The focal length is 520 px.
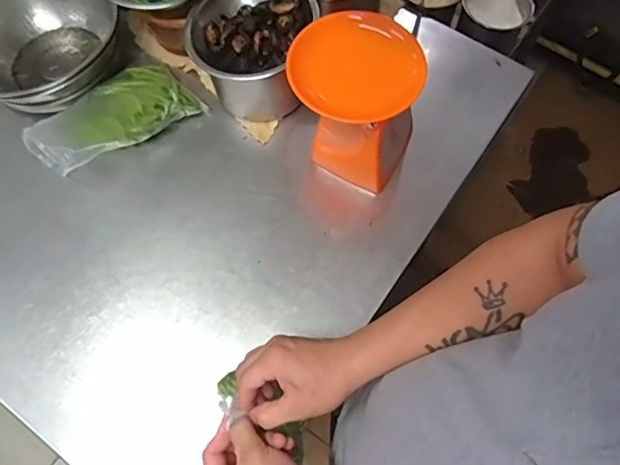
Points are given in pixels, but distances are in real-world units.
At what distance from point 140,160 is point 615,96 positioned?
5.043 ft

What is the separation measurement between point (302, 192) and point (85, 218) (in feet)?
0.95

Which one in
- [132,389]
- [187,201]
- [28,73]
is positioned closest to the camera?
[132,389]

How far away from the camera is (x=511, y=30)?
812mm

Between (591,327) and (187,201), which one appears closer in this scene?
(591,327)

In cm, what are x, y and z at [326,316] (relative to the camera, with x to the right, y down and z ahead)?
(2.2, 10.3, 65.3)

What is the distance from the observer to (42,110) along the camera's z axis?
741mm

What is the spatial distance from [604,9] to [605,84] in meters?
0.41

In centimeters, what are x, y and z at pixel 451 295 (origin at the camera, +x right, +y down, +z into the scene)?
(12.8, 5.6, 46.5)

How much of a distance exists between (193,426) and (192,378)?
5.3 centimetres

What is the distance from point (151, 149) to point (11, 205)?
0.20m

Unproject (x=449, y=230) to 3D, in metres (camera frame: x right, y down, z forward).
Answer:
(0.399, -0.008, 1.463)

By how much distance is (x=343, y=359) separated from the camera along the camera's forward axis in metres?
0.50

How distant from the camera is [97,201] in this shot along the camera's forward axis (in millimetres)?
721

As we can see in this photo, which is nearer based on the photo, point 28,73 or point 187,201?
point 187,201

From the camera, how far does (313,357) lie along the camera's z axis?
500 mm

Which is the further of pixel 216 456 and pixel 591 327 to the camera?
pixel 216 456

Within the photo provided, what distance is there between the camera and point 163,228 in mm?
705

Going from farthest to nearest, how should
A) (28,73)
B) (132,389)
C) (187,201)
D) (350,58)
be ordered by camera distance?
(28,73) > (187,201) > (132,389) > (350,58)

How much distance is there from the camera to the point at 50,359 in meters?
0.65

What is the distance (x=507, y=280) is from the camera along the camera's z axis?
444 millimetres

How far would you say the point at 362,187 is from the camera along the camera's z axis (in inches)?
27.78

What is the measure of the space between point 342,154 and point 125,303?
33.2cm
